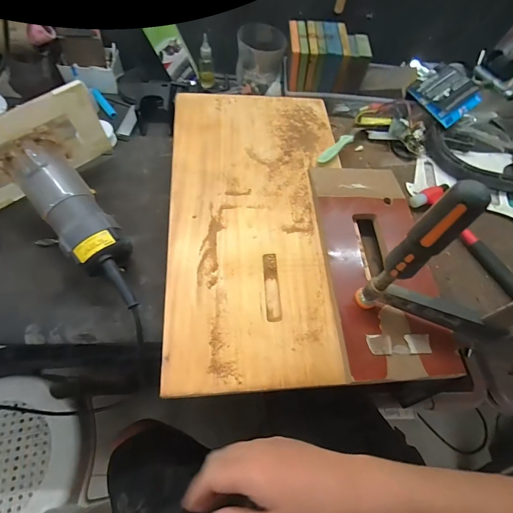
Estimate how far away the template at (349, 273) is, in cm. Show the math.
Endpoints: (364, 168), (406, 380)
True span ≈ 31.4 cm
Span in the image = √((406 − 364)² + (380 − 168)²) = 216 px
Focal length ≈ 310 px
Distance = focal length × true span / span in the image = 310 × 31.4 / 216 = 45.1 cm
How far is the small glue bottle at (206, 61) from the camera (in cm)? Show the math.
Endpoints: (203, 33), (208, 89)
True span ≈ 11.4 cm
Span in the image = √((208 − 203)² + (89 − 33)²) = 56 px
Distance = focal length × true span / span in the image = 310 × 11.4 / 56 = 63.1 cm
